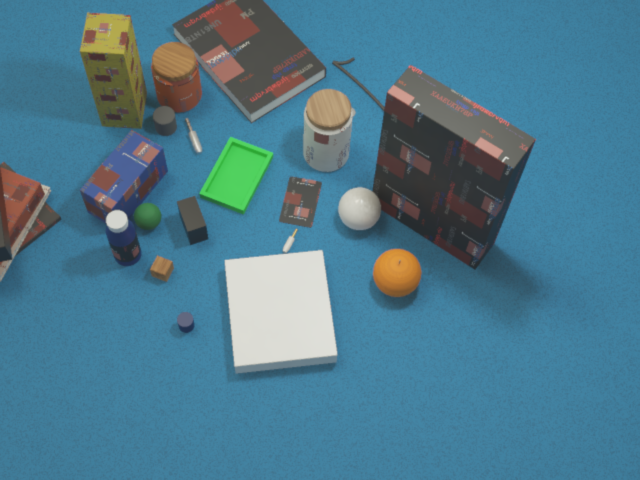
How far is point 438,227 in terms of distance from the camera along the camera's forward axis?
1566 mm

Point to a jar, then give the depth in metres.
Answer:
(176,76), 1.625 metres

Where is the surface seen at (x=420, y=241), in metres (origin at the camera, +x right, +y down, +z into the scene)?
(0.159, 0.002, 1.618)

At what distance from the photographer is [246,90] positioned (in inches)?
67.13

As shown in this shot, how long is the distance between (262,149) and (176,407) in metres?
0.447

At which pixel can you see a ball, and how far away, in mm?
(147, 216), 1580 mm

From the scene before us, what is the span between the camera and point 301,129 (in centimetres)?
170.6

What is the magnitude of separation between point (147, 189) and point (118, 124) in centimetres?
14.0

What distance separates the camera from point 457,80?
69.28 inches

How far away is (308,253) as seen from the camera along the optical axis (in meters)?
1.568

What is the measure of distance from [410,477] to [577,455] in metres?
0.244

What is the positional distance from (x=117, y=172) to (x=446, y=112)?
530 mm

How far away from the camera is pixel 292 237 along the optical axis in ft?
5.264

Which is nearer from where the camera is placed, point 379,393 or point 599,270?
point 379,393

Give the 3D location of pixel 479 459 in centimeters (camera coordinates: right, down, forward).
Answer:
(22.8, 31.4, 146.3)

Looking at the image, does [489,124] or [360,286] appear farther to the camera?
[360,286]

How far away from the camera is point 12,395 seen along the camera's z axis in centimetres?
148.7

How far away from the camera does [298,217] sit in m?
1.630

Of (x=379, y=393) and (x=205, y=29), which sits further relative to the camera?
(x=205, y=29)
